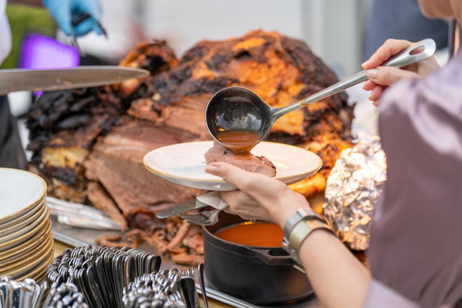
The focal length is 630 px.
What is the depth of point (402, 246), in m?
0.615
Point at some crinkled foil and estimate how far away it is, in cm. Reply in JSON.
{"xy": [355, 190], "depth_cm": 96.0}
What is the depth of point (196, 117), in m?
1.122
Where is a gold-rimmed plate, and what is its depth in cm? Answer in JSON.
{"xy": [194, 163], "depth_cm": 85.4}
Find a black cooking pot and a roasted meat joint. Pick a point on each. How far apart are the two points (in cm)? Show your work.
Black cooking pot: pixel (251, 269), depth ≈ 85.2 cm
Roasted meat joint: pixel (174, 114), depth ≈ 114.2 cm
Offset in the image plane ≈ 26.4 cm
Depth offset = 114.2 − 85.2 = 29.0 cm
Distance = √(offset in the image plane² + depth offset²) = √(26.4² + 29.0²) = 39.2 cm
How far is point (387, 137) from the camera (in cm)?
62.2
